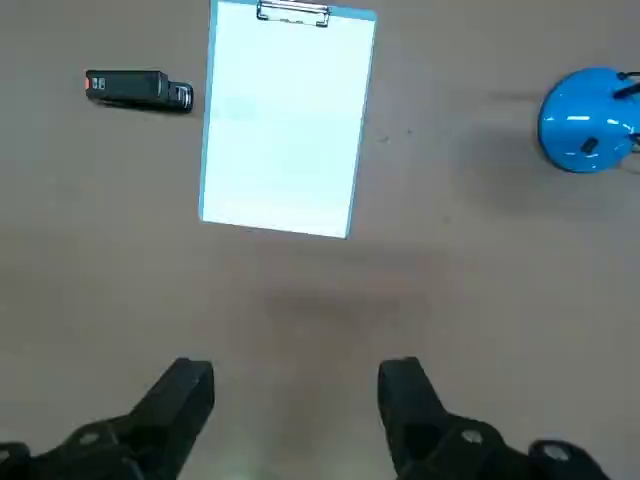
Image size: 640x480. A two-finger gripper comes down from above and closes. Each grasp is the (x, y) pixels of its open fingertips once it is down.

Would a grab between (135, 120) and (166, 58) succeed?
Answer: Yes

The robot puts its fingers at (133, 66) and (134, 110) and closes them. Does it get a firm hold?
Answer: Yes

